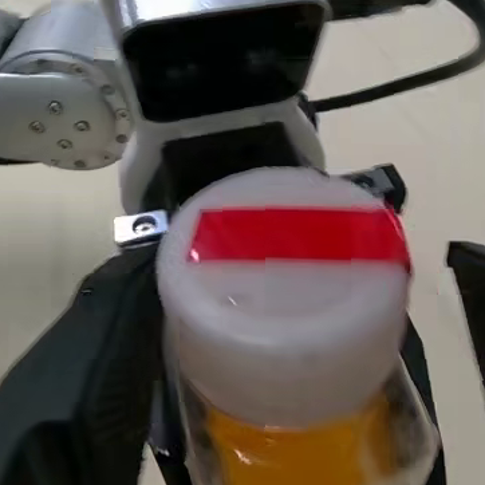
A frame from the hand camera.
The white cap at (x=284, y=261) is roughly 35 mm across.
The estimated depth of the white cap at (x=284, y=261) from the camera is 78 mm.
